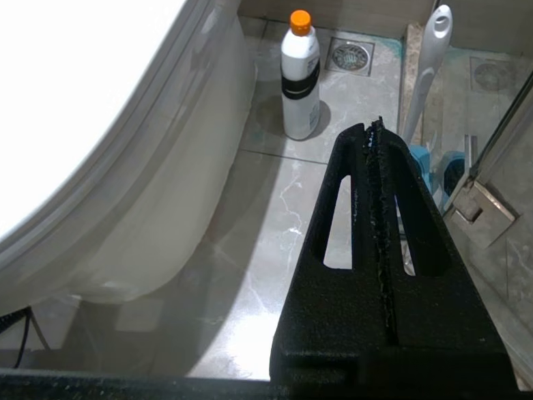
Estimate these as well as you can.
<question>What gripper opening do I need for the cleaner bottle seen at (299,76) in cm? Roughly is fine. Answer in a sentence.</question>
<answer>The span of the cleaner bottle seen at (299,76) from edge to edge is 6 centimeters.</answer>
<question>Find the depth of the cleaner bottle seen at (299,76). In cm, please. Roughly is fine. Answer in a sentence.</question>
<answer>The cleaner bottle seen at (299,76) sits 68 centimeters from the camera.</answer>
